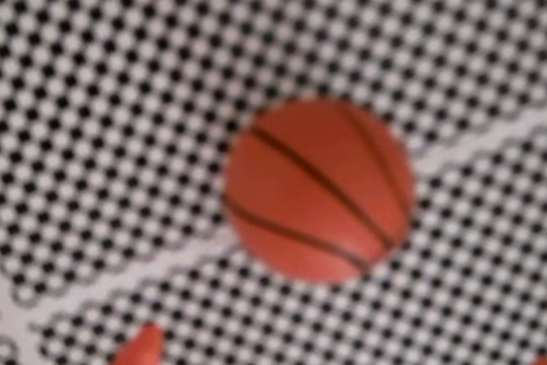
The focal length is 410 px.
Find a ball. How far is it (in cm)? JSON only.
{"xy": [320, 194], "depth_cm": 11.7}
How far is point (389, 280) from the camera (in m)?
0.184
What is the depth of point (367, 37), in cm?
17.0
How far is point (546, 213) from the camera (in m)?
0.183
